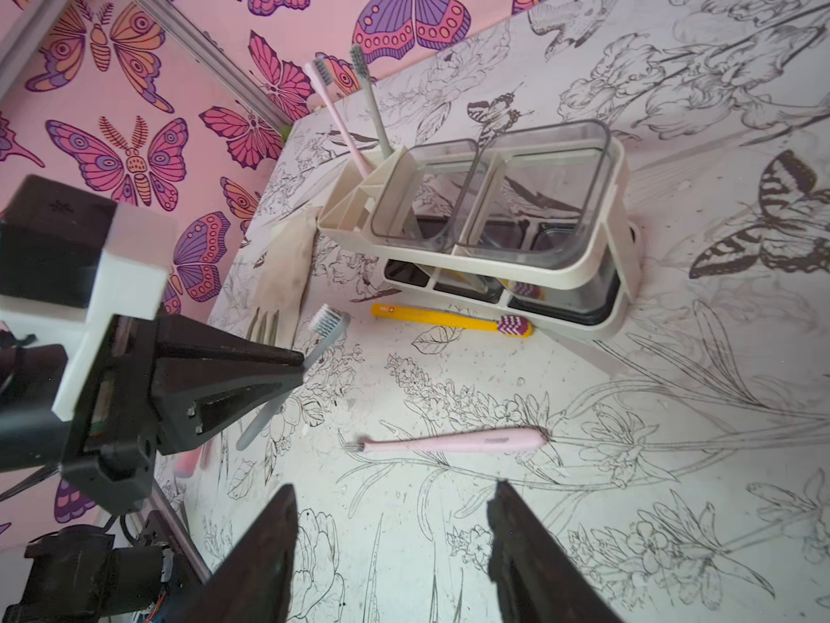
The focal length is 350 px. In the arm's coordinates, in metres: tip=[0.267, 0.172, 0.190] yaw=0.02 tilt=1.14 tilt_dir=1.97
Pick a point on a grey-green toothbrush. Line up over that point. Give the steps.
Grey-green toothbrush: pixel (361, 70)
Where the gripper would land: (574, 521)
Gap right in the image ≈ -0.037 m
Gap up in the image ≈ 0.259 m
Image right, in the arm's axes = (cos(yaw), sin(yaw)) = (cos(0.02), sin(0.02)) = (1.000, 0.020)
Image up, in the arm's axes = (-sin(yaw), cos(yaw)) = (-0.020, 1.000)
Move = gap right * image right + gap up * image up = -0.037 * (1.000, 0.020) + 0.259 * (-0.020, 1.000) = (-0.042, 0.258) m
Target = tip + move = (0.267, 0.172) + (-0.042, 0.258) = (0.225, 0.430) m
Distance to move = sqrt((-0.042)^2 + 0.258^2) = 0.261 m
Lined up before the move (within 0.02 m)? 0.261 >= 0.02, so no
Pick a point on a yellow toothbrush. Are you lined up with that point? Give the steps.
Yellow toothbrush: pixel (513, 325)
Where the gripper would land: (574, 521)
Gap right in the image ≈ -0.010 m
Gap up in the image ≈ 0.123 m
Image right, in the arm's axes = (cos(yaw), sin(yaw)) = (cos(0.02), sin(0.02)) = (1.000, 0.020)
Image up, in the arm's axes = (-sin(yaw), cos(yaw)) = (-0.020, 1.000)
Move = gap right * image right + gap up * image up = -0.010 * (1.000, 0.020) + 0.123 * (-0.020, 1.000) = (-0.012, 0.123) m
Target = tip + move = (0.267, 0.172) + (-0.012, 0.123) = (0.255, 0.295) m
Distance to move = sqrt((-0.012)^2 + 0.123^2) = 0.124 m
Lined up (within 0.02 m)? 0.124 >= 0.02, so no
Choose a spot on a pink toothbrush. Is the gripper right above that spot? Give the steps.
Pink toothbrush: pixel (503, 439)
Where the gripper would land: (574, 521)
Gap right in the image ≈ -0.034 m
Gap up in the image ≈ 0.048 m
Image right, in the arm's axes = (cos(yaw), sin(yaw)) = (cos(0.02), sin(0.02)) = (1.000, 0.020)
Image up, in the arm's axes = (-sin(yaw), cos(yaw)) = (-0.020, 1.000)
Move = gap right * image right + gap up * image up = -0.034 * (1.000, 0.020) + 0.048 * (-0.020, 1.000) = (-0.035, 0.047) m
Target = tip + move = (0.267, 0.172) + (-0.035, 0.047) = (0.232, 0.219) m
Distance to move = sqrt((-0.035)^2 + 0.047^2) = 0.059 m
Lined up (within 0.02 m)? 0.059 >= 0.02, so no
